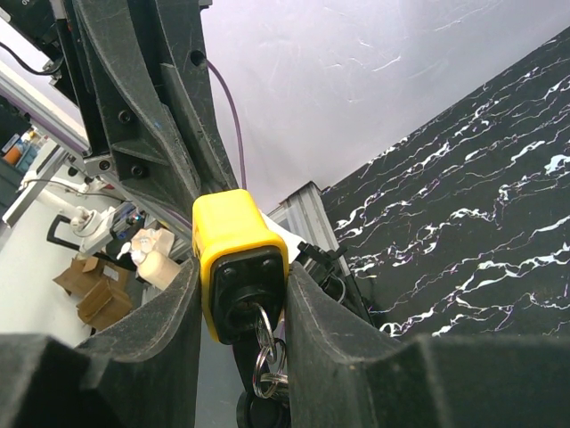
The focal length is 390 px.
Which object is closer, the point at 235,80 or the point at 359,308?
the point at 359,308

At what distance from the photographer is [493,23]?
30.13 inches

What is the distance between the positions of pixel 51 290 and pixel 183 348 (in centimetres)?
283.1

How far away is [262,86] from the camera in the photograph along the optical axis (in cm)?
76.5

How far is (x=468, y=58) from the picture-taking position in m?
0.800

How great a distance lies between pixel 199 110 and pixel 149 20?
0.168ft

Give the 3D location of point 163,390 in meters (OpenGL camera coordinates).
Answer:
(-0.024, -0.035, -0.074)

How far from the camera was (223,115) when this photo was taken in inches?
30.96

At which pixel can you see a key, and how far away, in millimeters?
(260,314), 123 millimeters

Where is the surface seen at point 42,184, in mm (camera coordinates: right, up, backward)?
(-607, 75, -910)

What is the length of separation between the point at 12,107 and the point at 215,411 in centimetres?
65.9

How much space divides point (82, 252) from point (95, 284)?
1.282 m

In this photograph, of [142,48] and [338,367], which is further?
[142,48]

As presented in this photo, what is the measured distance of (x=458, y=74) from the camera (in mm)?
815

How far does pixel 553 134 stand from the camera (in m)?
0.646

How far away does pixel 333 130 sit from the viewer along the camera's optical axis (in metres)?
0.853

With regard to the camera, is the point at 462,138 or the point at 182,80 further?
the point at 462,138

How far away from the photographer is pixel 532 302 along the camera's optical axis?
518 mm

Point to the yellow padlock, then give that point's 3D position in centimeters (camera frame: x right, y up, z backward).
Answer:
(232, 234), at (-1.7, -0.6, -12.3)
